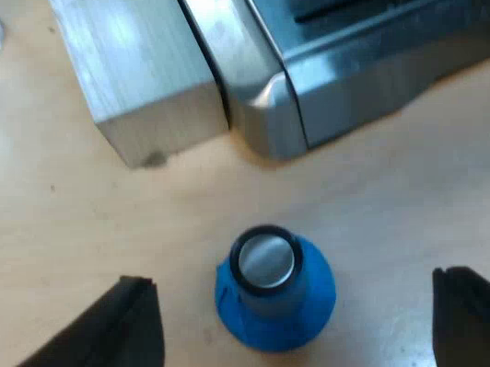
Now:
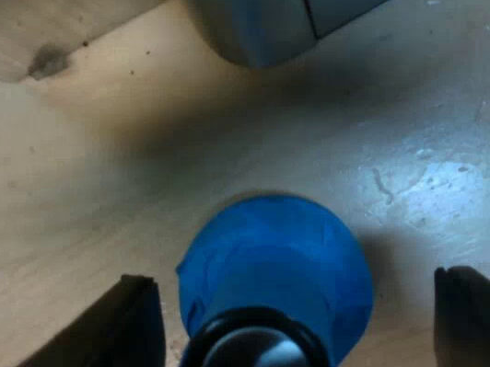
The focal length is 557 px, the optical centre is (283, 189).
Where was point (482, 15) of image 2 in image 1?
[399, 148]
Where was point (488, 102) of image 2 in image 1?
[404, 194]
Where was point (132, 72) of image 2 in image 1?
[200, 169]
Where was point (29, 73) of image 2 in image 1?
[143, 164]
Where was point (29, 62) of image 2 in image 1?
[147, 157]
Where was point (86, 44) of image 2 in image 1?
[177, 152]
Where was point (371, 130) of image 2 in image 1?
[337, 206]
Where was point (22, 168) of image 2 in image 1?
[128, 220]
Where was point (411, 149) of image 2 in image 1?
[361, 218]
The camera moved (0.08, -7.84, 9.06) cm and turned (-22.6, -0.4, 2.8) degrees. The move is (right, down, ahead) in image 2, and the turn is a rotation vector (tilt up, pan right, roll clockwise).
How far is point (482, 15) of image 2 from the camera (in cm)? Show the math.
In image 1: (399, 148)
Lens distortion: small
Corrected for the turn = (399, 148) rotated by (22.6, 0.4, -2.8) degrees = (409, -100)
Disparity in y = -100 - 15 = -115 px
Pixels from centre = -100 - 189 = -289 px
Depth = (focal length * move down - pixels from centre * move ahead) / disparity = (557 * (-7.84) - (-289) * 9.06) / (-115) = (-4366.88 - (-2618.34)) / (-115) = -1748.54 / (-115) = 15.2 cm
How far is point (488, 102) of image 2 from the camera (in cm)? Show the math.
In image 1: (404, 194)
Lens distortion: small
Corrected for the turn = (404, 194) rotated by (22.6, 0.4, -2.8) degrees = (413, -44)
Disparity in y = -44 - 102 = -146 px
Pixels from centre = -44 - 189 = -233 px
Depth = (focal length * move down - pixels from centre * move ahead) / disparity = (557 * (-7.84) - (-233) * 9.06) / (-146) = (-4366.88 - (-2110.98)) / (-146) = -2255.9 / (-146) = 15.5 cm
